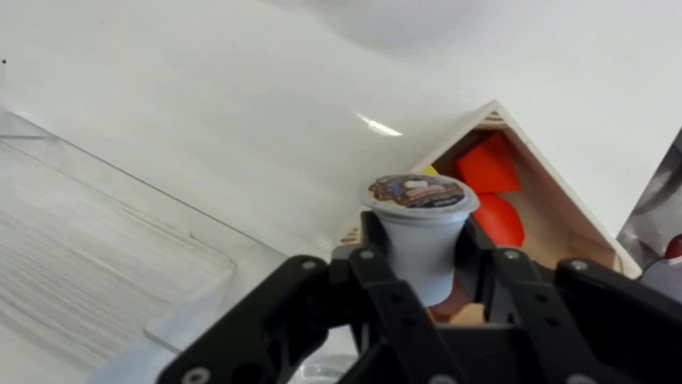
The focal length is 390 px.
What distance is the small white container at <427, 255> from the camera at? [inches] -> Around 5.9 inches.
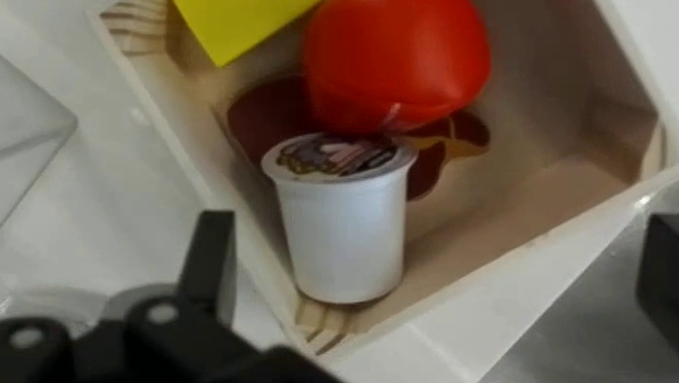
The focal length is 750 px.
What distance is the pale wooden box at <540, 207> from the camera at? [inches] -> Around 9.8 inches.
